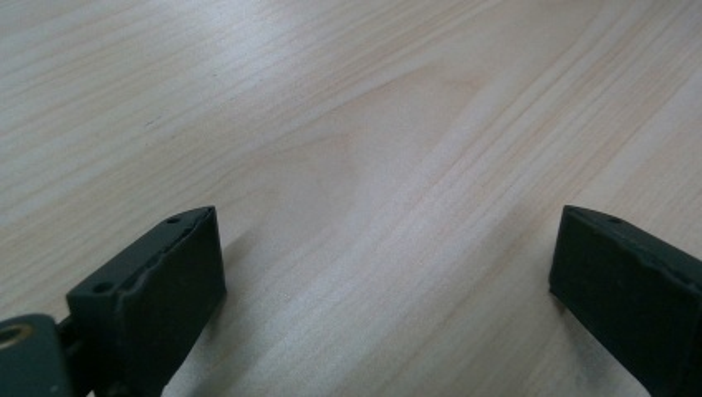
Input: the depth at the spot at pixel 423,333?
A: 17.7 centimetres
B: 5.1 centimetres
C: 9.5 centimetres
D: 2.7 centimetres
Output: C
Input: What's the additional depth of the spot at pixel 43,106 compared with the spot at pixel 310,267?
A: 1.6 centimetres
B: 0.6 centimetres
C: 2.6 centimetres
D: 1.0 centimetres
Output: C
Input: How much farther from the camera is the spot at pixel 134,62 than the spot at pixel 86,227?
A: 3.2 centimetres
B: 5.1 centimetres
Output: A
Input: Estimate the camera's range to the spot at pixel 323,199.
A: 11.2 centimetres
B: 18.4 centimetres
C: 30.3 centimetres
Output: A
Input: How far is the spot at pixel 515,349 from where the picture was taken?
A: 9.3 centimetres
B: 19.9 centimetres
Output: A
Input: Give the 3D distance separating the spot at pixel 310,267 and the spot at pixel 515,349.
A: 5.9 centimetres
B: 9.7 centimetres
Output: A
